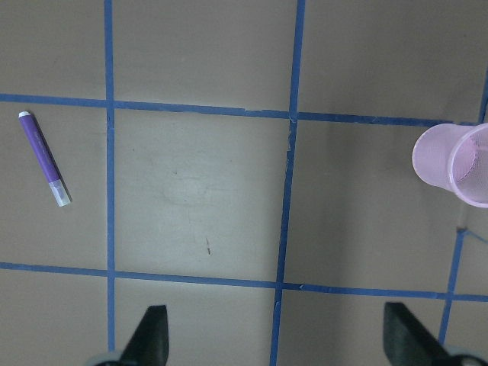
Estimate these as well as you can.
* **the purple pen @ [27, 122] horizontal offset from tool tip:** 30 cm left.
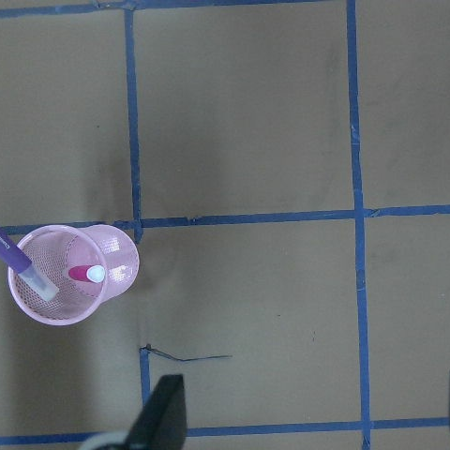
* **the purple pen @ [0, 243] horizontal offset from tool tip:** 22 cm left.
